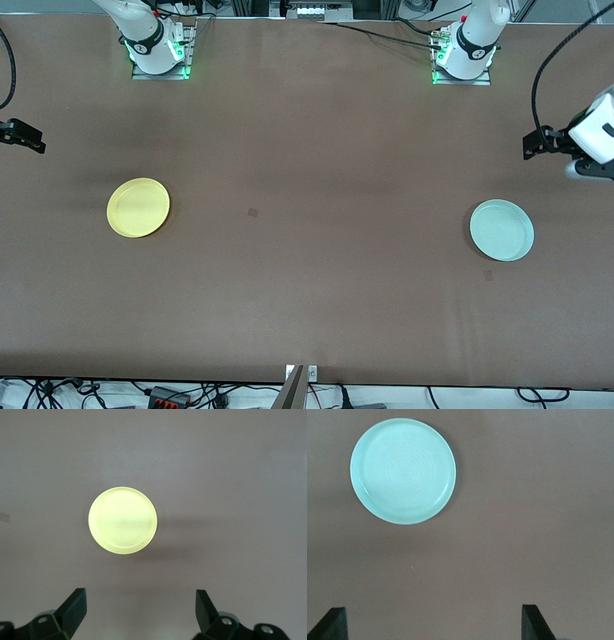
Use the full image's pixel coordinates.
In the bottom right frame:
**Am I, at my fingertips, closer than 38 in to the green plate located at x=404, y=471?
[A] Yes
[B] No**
[A]

